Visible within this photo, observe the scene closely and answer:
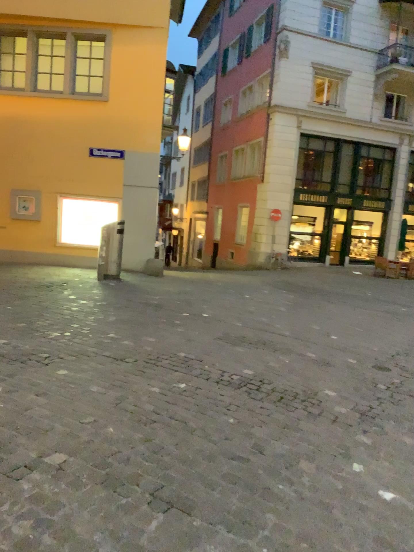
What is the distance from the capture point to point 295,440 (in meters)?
2.84

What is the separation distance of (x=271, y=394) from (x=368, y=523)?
1496 mm

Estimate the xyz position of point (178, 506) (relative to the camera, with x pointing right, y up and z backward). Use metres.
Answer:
(-0.13, -1.09, -2.11)

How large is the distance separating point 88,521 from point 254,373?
2.30m

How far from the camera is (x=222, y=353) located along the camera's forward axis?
454 centimetres

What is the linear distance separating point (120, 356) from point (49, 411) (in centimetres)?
131

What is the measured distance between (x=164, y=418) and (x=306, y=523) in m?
1.18

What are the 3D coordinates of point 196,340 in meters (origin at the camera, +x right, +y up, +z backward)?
(-0.11, -0.76, -4.94)

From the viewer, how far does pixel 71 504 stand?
2047 millimetres

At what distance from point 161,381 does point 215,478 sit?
138cm

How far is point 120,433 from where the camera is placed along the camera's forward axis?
8.97 ft

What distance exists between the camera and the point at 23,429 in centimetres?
272

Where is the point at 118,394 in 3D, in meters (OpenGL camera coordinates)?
(-0.63, -0.90, -3.32)

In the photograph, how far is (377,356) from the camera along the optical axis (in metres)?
4.86

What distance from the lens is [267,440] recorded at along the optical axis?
281 cm

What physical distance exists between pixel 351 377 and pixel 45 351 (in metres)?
2.81

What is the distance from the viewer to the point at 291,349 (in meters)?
4.88

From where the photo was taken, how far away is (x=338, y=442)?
286 cm
